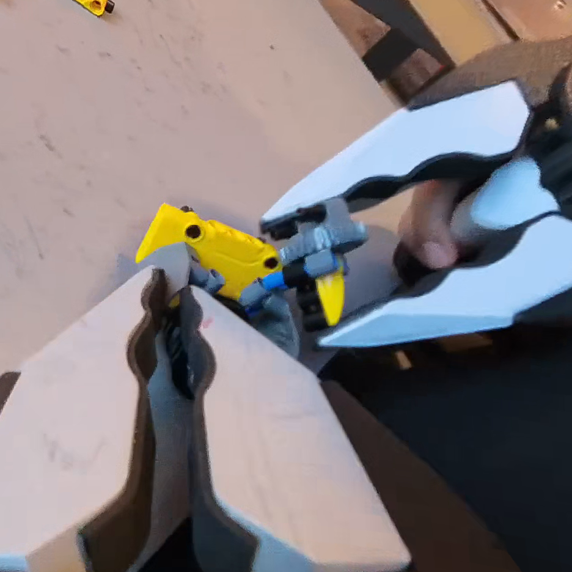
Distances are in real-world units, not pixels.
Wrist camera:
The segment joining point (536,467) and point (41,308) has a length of 0.177 m.
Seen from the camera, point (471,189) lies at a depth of 0.248 m.
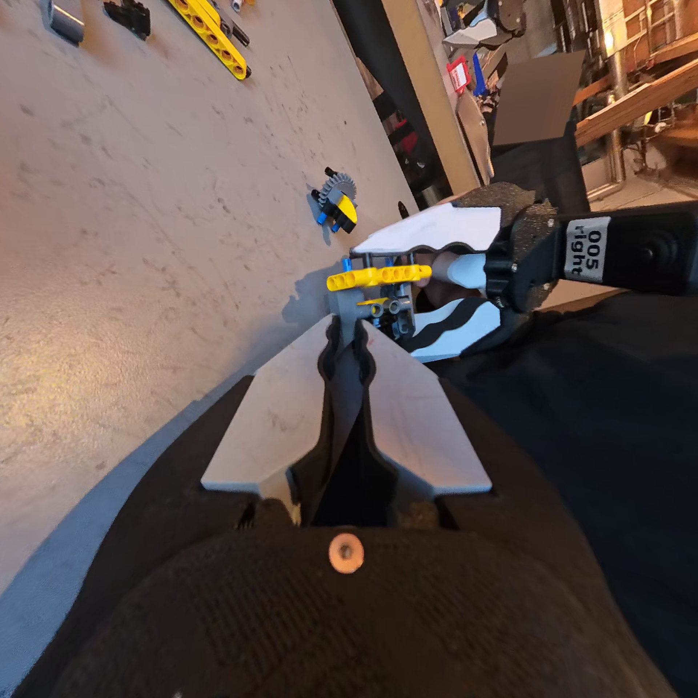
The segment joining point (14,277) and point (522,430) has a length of 0.263 m.
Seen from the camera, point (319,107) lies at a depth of 0.249 m.
